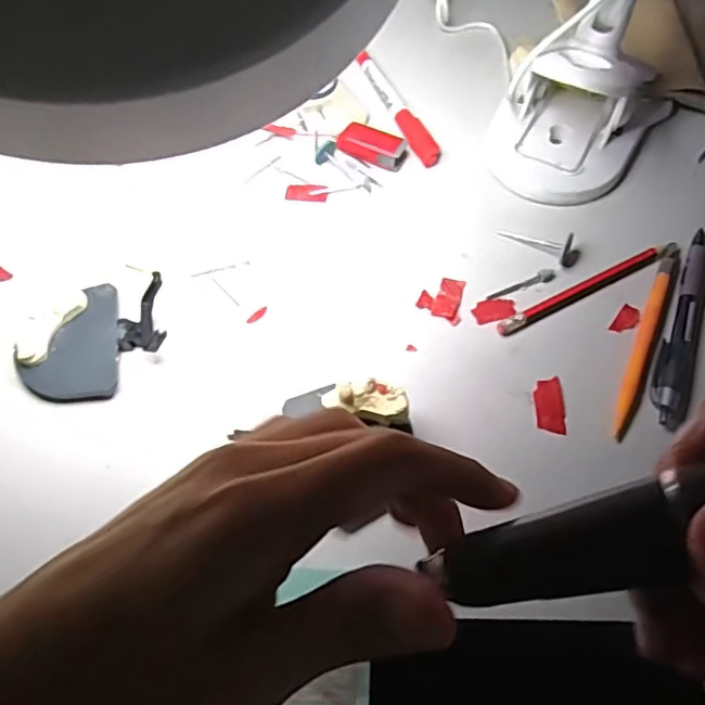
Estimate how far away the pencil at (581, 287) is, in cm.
37.7
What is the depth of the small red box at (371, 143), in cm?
42.9
